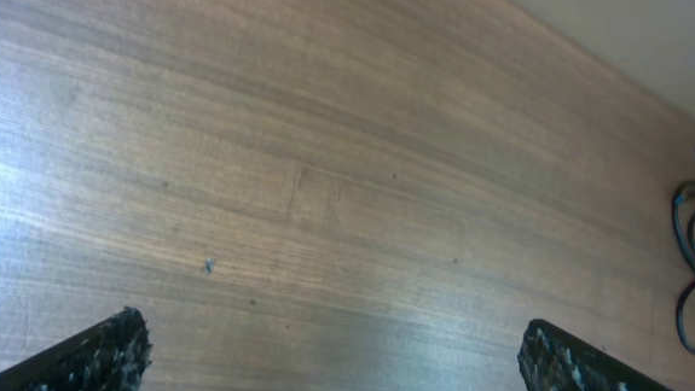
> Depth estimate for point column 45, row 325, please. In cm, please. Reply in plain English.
The distance between the lens and point column 45, row 325 is 22.9 cm.
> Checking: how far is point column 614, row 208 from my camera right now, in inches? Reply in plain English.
The estimated depth of point column 614, row 208 from the camera is 19.2 in.
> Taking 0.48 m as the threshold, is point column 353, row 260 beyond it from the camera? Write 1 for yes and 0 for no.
0
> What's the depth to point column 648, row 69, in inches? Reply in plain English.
From the lens, point column 648, row 69 is about 21.0 in away.
